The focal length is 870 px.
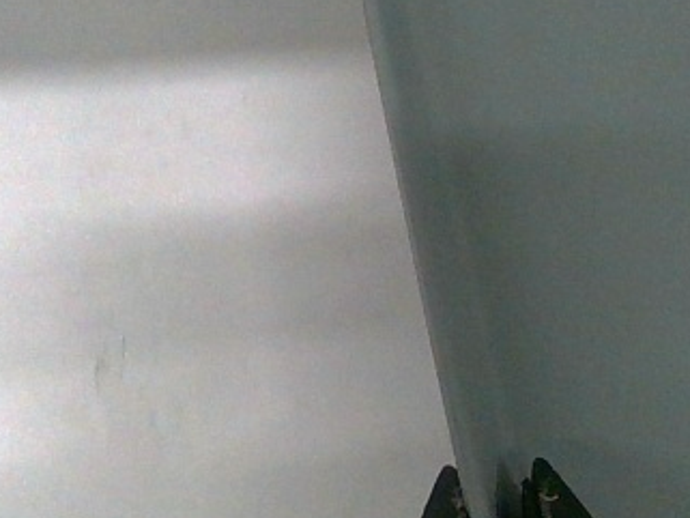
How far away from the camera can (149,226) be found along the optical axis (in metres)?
0.21

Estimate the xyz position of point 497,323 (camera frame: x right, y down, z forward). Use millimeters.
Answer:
(20, 9, 115)

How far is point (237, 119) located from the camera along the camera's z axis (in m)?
0.23

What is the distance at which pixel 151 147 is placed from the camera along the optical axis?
8.66 inches

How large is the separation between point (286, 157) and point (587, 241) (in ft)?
0.36

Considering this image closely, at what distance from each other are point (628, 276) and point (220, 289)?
0.336 ft

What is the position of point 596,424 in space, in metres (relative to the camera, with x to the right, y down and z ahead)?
(0.032, 0.021, 0.107)

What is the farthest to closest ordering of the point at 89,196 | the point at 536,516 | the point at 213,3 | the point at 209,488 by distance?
the point at 213,3
the point at 89,196
the point at 209,488
the point at 536,516

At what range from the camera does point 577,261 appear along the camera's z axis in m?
0.12

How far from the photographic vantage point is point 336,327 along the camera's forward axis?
189 mm

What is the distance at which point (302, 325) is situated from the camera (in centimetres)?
19.1

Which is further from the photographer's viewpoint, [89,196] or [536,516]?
[89,196]

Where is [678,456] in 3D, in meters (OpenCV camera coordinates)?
(0.042, 0.025, 0.105)

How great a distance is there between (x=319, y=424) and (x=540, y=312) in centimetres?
7.8

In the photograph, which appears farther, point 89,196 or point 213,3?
point 213,3

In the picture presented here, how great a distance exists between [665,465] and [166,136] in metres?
0.15

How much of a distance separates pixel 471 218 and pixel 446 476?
0.148 ft

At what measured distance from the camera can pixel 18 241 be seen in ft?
0.67

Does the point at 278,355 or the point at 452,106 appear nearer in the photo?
the point at 452,106

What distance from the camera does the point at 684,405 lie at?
10.9 centimetres

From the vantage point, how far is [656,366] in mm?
112

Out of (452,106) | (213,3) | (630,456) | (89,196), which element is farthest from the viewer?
(213,3)

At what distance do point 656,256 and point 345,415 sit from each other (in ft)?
0.27
